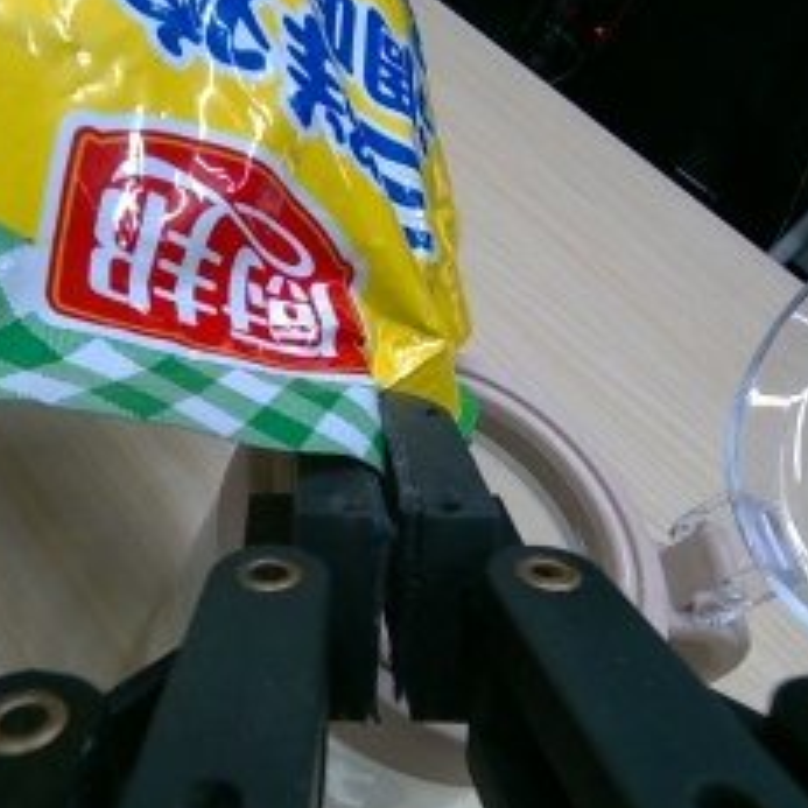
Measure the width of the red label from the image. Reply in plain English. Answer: 0.9 inches, roughly.
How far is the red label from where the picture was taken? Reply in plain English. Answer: 3.3 inches, roughly.
